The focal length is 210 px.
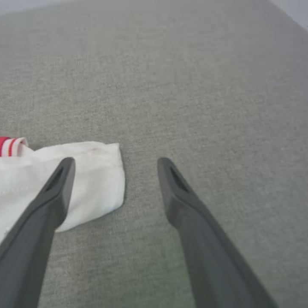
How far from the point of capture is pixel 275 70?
21.4 cm

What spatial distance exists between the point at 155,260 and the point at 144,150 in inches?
2.87

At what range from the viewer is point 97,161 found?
5.29 inches

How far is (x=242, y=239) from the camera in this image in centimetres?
13.7

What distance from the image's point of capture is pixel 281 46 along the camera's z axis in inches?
9.31

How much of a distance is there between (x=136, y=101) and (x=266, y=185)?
0.11 metres

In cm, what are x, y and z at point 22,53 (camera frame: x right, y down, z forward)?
(-14.2, -11.1, 20.3)

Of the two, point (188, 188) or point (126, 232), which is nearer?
point (188, 188)

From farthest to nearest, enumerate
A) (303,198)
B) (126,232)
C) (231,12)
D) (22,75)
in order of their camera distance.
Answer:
(231,12)
(22,75)
(303,198)
(126,232)

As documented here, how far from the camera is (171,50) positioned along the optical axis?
218 mm

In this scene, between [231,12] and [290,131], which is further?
[231,12]

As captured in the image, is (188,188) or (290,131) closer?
(188,188)

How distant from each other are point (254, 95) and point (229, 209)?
10.6 cm

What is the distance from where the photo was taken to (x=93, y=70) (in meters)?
0.19

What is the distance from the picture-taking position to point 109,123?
16.6 cm

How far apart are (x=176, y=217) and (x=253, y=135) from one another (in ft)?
0.38

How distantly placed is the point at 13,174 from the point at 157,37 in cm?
20.2

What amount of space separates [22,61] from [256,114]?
0.745 ft

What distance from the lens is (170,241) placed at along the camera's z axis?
0.13m

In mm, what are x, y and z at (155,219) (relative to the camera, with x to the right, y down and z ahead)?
(1, 42, 136)

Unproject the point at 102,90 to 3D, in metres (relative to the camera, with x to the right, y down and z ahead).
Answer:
(-0.046, -0.057, 0.181)

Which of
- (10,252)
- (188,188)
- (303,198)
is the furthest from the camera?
(303,198)

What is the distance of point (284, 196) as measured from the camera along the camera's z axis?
153mm
